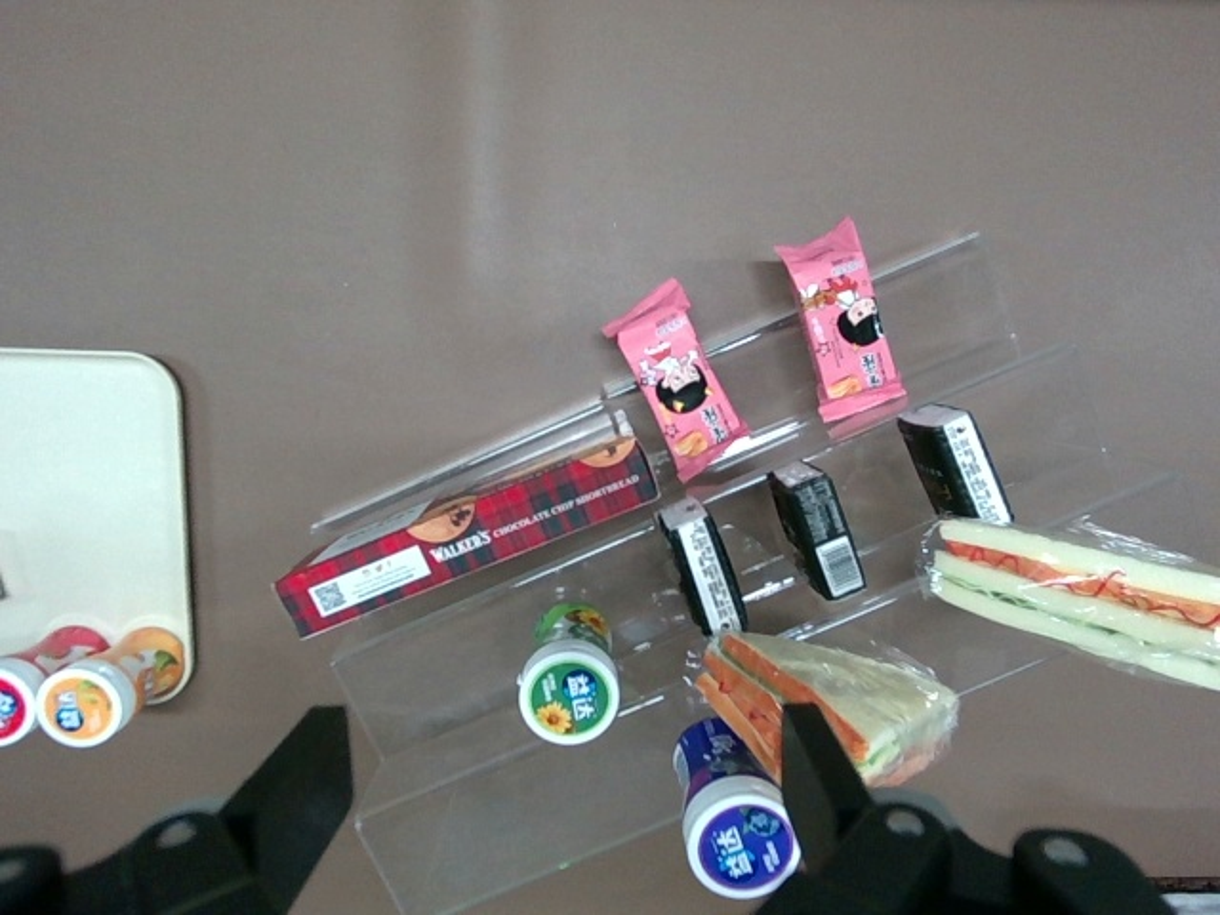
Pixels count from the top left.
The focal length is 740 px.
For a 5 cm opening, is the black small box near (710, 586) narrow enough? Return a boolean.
True
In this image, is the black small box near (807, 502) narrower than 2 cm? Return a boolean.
False
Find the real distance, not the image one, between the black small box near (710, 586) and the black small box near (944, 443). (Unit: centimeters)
15.5
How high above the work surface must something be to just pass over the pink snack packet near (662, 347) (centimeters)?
6.8
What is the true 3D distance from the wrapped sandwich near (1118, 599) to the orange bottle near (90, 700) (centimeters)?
61.1
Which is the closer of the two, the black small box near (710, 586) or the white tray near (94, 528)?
black small box
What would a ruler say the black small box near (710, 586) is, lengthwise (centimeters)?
7.8
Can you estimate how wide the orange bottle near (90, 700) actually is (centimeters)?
5.1
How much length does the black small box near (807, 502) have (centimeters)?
8.2
